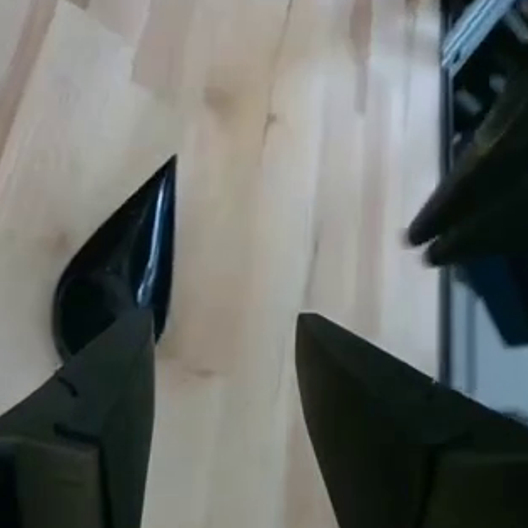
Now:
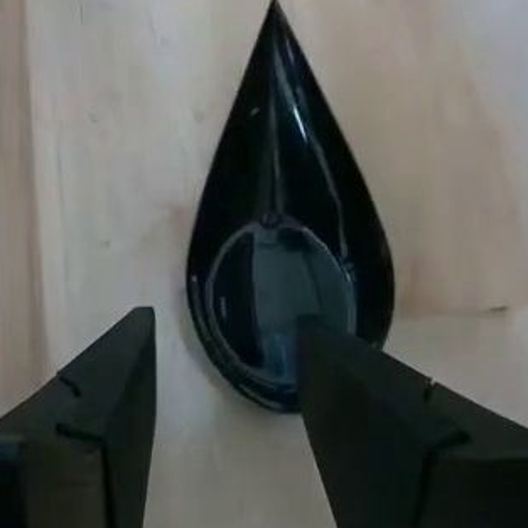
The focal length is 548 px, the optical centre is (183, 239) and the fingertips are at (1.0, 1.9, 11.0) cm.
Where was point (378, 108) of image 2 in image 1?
[195, 243]
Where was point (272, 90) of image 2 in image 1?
[147, 205]
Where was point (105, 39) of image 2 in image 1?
[68, 117]
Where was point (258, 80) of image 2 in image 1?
[143, 196]
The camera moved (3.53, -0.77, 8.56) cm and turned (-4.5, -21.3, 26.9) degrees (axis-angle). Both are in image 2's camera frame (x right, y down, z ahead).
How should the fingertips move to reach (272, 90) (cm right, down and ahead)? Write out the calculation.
Match in image 1: (147, 205)
Lens distortion: small
Without the rotation = (147, 205) rotated by (4.5, 21.3, -26.9) degrees = (326, 132)
Parallax in x = 326 - 272 = 54 px
Pixels from centre = 326 - 183 = 143 px
Depth = (focal length · move right - pixels from centre · move ahead) / parallax = (548 · 3.53 - 143 · 8.56) / 54 = (1934.44 - 1224.08) / 54 = 710.36 / 54 = 13.2 cm
Right of the camera = (x - centre x) · depth / focal length = (272 - 183) · 13.2 / 548 = 2.1 cm
Down from the camera = (y - centre y) · depth / focal length = (90 - 239) · 13.2 / 548 = -3.6 cm
From the fingertips = (right, down, depth) - fingertips = (2.1, -3.6, 13.2) - (1.0, 1.9, 11.0) = (1.1, -5.5, 2.2) cm
Between the fingers? no
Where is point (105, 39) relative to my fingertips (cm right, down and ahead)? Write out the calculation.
Match in image 1: (68, 117)
Lens distortion: small
Without the rotation = (68, 117) rotated by (4.5, 21.3, -26.9) degrees = (214, 94)
Parallax in x = 214 - 105 = 109 px
Pixels from centre = 214 - 183 = 31 px
Depth = (focal length · move right - pixels from centre · move ahead) / parallax = (548 · 3.53 - 31 · 8.56) / 109 = (1934.44 - 265.36) / 109 = 1669.08 / 109 = 15.3 cm
Right of the camera = (x - centre x) · depth / focal length = (105 - 183) · 15.3 / 548 = -2.2 cm
Down from the camera = (y - centre y) · depth / focal length = (39 - 239) · 15.3 / 548 = -5.6 cm
From the fingertips = (right, down, depth) - fingertips = (-2.2, -5.6, 15.3) - (1.0, 1.9, 11.0) = (-3.2, -7.5, 4.3) cm
Between the fingers? no
